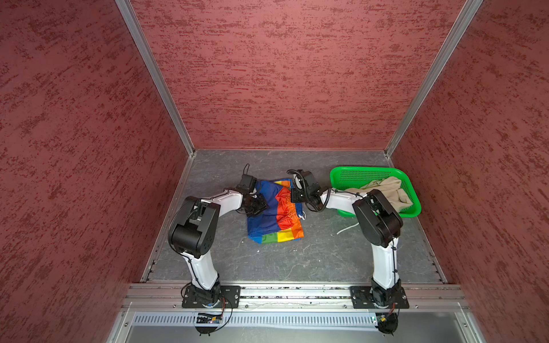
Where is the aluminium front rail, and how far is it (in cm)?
(138, 296), 77.2 cm
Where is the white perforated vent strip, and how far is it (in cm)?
(254, 319), 71.3 cm
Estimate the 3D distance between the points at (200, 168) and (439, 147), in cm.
117.0
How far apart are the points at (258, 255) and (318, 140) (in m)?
0.709
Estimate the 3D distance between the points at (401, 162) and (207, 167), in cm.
109.4
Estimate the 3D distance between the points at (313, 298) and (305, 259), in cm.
13.5
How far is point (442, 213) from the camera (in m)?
0.865
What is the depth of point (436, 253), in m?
0.910
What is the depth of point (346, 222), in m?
0.953
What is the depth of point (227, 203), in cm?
64.3
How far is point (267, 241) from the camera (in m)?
0.861
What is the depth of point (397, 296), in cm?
75.8
